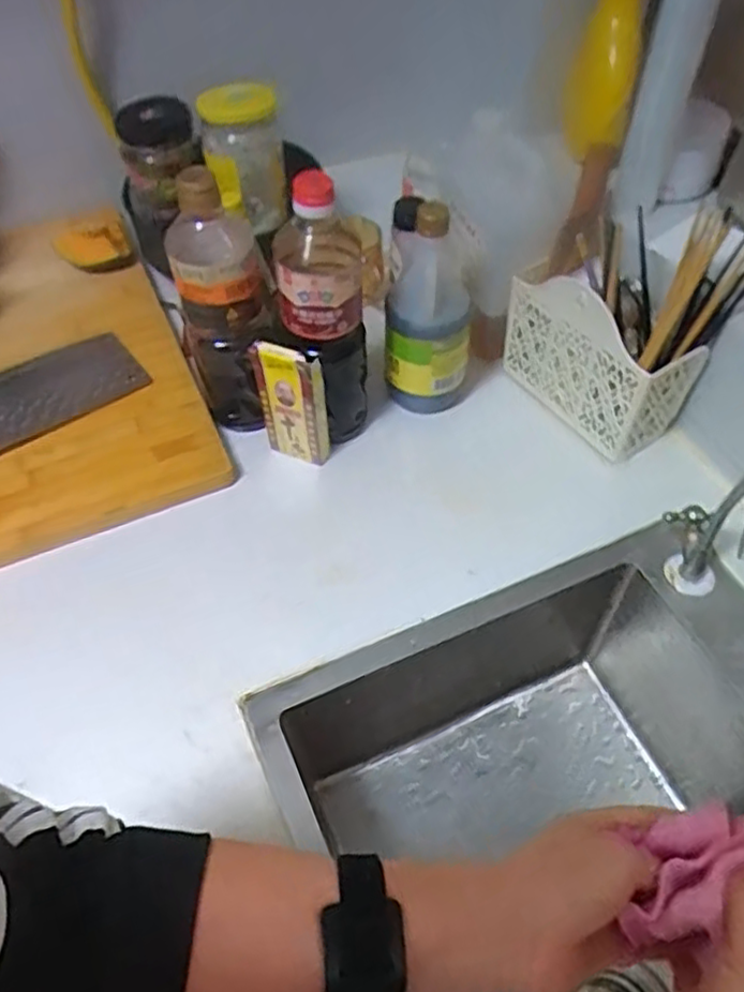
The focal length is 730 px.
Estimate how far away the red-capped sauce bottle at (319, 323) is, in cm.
66.9
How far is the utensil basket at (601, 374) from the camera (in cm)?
72.8
